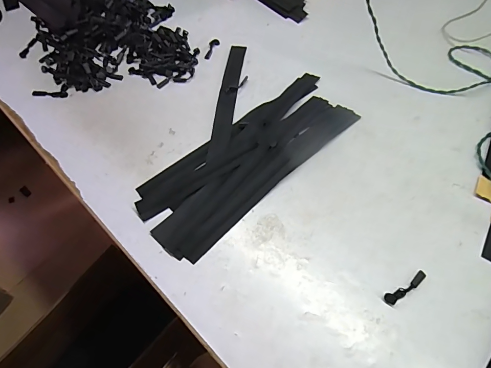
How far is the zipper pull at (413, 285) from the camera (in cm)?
38.2
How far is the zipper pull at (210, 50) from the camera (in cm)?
63.3
